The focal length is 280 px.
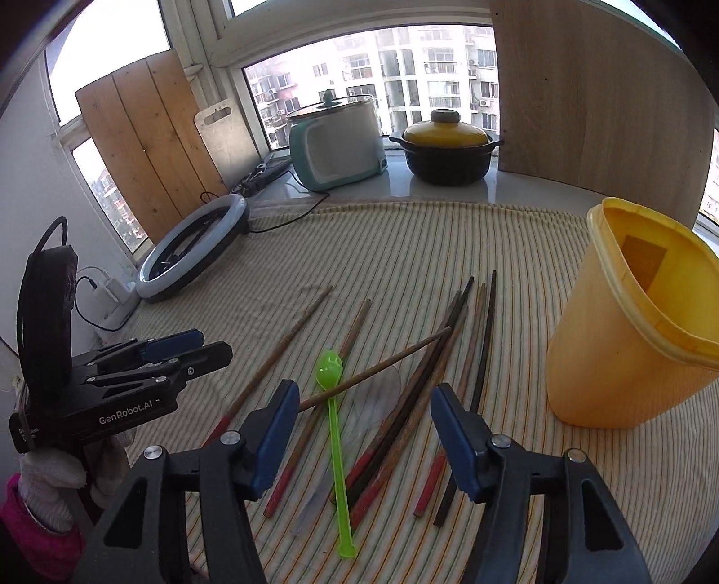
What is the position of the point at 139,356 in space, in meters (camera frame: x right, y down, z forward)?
(-0.179, 0.035, 0.167)

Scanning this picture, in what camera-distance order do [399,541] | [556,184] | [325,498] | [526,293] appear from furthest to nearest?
[556,184]
[526,293]
[325,498]
[399,541]

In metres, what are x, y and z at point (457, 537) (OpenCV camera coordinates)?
(0.065, 0.153, 0.133)

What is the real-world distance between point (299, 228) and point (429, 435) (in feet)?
1.074

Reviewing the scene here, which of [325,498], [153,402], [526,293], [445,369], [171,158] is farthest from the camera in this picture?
[171,158]

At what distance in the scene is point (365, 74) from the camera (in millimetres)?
447

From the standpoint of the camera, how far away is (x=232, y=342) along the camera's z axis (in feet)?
0.908

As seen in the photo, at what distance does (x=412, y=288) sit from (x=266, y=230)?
24.4 cm

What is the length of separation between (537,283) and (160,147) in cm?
69.4

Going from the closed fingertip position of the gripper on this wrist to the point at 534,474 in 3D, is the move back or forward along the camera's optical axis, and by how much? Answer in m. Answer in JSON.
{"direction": "back", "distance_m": 0.071}

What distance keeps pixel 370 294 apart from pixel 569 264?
24.3 cm

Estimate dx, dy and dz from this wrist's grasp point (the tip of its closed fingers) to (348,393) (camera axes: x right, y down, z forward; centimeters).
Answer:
(-1.2, 3.0, 9.3)

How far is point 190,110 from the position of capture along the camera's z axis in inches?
16.14

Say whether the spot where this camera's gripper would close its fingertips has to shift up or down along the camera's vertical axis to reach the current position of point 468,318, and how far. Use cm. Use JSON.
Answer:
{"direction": "up", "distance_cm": 3.1}

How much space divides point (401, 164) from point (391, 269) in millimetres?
318

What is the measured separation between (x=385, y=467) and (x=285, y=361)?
133 mm

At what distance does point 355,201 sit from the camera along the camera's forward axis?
413 millimetres

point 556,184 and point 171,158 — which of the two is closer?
point 556,184

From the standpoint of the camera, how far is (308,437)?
0.201m

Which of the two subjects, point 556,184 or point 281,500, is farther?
point 556,184

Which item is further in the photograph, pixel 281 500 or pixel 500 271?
pixel 500 271

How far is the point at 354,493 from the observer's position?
16.6 cm

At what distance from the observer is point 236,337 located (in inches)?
11.04

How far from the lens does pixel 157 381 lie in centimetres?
11.6

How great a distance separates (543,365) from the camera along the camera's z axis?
19.9 cm

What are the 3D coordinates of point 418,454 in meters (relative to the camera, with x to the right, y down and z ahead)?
(0.041, 0.103, 0.180)

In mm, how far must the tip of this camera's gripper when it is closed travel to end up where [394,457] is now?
88
